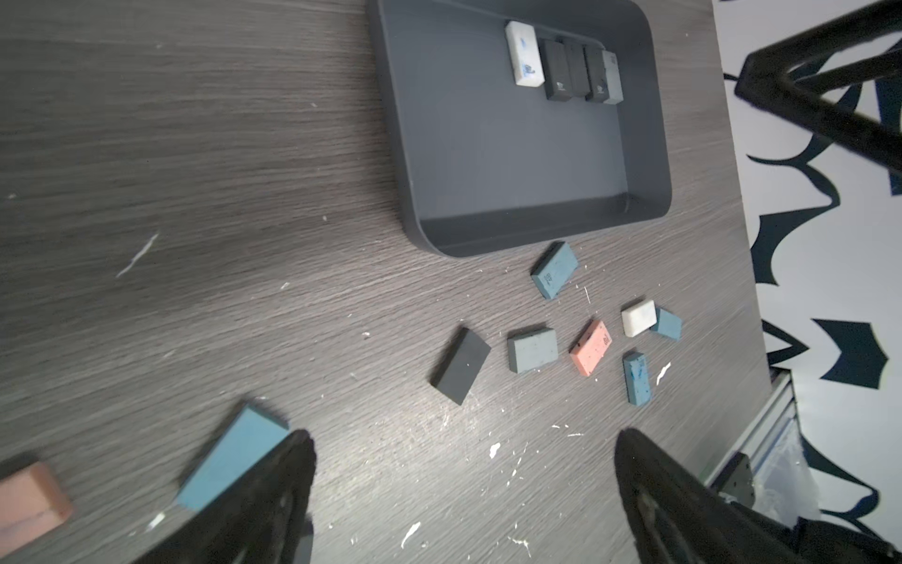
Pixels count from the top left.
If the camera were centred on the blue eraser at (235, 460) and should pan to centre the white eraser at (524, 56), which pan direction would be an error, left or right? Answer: Left.
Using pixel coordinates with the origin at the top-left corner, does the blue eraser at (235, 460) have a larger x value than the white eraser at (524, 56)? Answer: No.
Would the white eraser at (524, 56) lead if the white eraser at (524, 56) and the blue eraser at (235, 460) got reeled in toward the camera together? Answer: No.
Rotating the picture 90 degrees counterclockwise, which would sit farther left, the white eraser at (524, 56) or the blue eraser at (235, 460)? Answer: The white eraser.
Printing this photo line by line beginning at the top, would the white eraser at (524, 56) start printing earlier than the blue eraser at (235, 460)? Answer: Yes.
